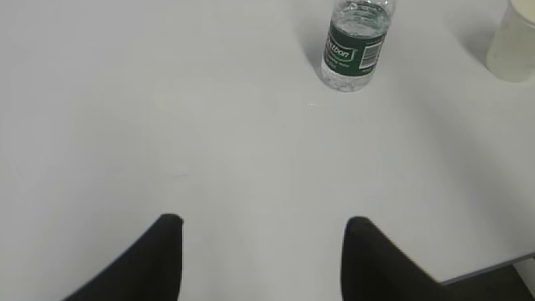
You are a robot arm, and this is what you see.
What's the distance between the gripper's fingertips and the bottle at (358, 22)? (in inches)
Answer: 12.8 in
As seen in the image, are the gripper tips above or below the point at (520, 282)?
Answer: above
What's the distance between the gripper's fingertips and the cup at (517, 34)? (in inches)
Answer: 17.2 in
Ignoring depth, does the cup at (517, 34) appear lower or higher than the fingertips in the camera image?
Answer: higher
